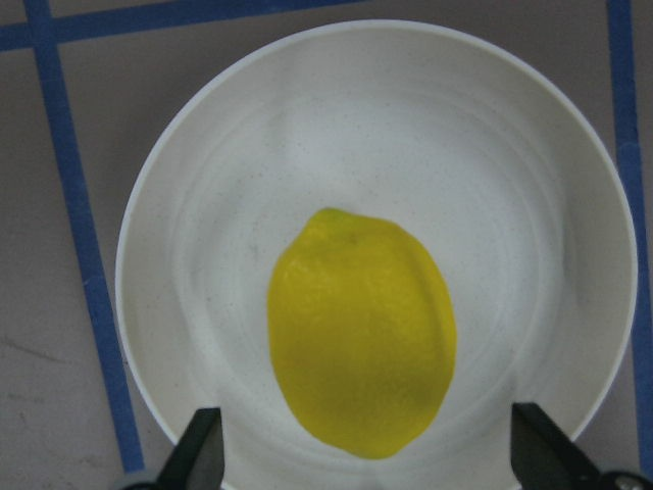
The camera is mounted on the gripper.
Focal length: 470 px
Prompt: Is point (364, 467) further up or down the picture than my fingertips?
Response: Point (364, 467) is further down in the picture.

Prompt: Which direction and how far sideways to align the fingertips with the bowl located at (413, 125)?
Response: 0.023 m to the right or so.

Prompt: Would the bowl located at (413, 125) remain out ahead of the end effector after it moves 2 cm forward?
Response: Yes.

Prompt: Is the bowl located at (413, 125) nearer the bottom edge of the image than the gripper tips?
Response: No.

